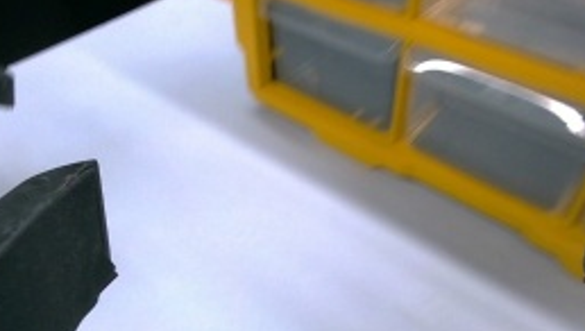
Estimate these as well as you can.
How far into the scene is the point at (157, 259), counting from the camera?
approx. 12.3 in
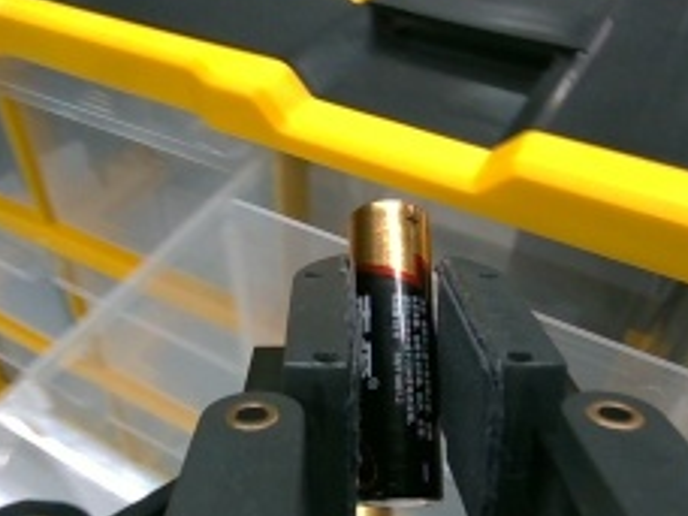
How far into the scene is the point at (40, 221), counting from the camera?
approx. 11.0 in
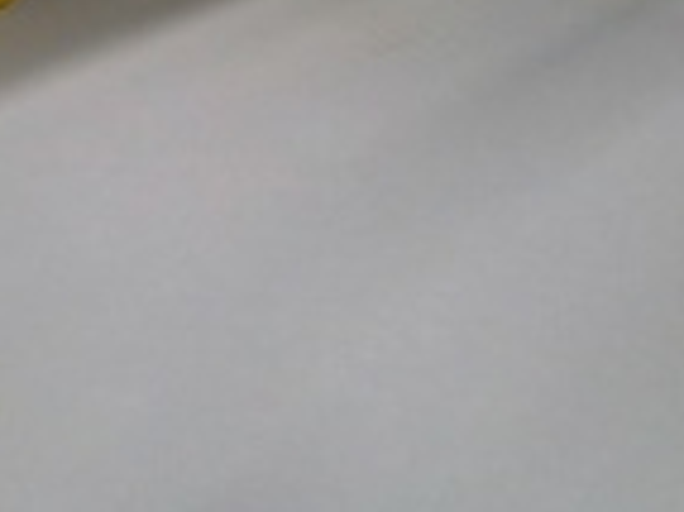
How far into the scene is the point at (542, 509), counting from the camera?
approx. 8.3 in
